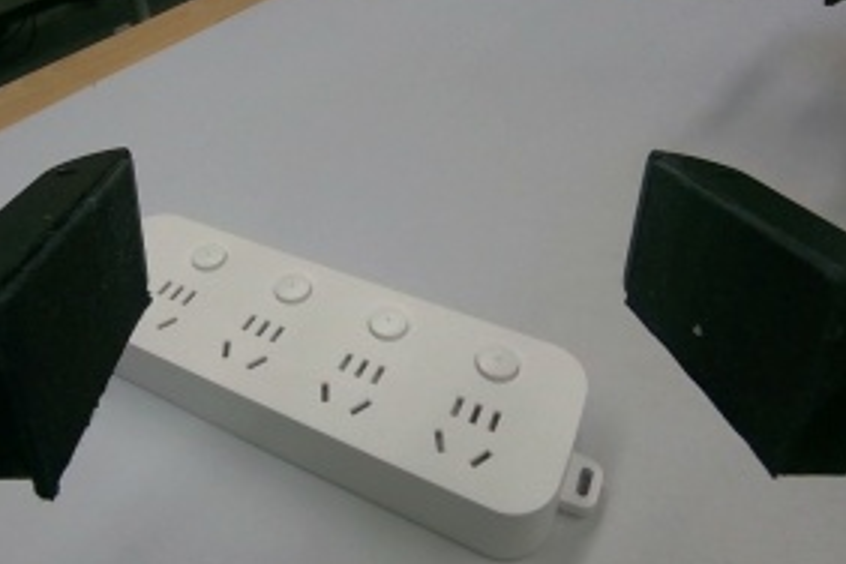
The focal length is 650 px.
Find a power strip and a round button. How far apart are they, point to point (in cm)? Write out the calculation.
Power strip: pixel (409, 400), depth ≈ 22.1 cm
Round button: pixel (493, 361), depth ≈ 22.8 cm
Gap across the image ≈ 3.2 cm
Depth gap = 22.8 - 22.1 = 0.7 cm
Straight-line distance = sqrt(gap across the image^2 + depth gap^2) = sqrt(3.2^2 + 0.7^2) = 3.3 cm
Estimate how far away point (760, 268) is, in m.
0.080
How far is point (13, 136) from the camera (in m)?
0.419
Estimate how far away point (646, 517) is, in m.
0.215
